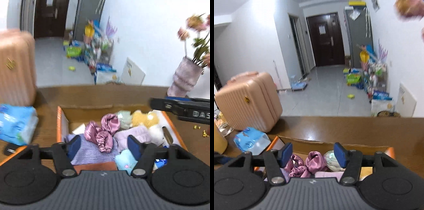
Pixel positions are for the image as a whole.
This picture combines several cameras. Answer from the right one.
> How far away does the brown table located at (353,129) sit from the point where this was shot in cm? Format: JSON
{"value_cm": 42}
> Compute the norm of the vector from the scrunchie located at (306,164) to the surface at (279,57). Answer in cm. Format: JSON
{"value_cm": 259}
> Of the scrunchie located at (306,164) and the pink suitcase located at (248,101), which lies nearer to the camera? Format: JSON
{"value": "scrunchie"}
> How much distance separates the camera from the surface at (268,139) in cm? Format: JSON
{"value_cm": 41}
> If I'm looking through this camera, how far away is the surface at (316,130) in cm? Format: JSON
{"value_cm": 44}
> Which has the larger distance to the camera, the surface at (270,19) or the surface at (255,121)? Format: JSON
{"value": "surface at (270,19)"}
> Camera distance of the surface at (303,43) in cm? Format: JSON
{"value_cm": 352}
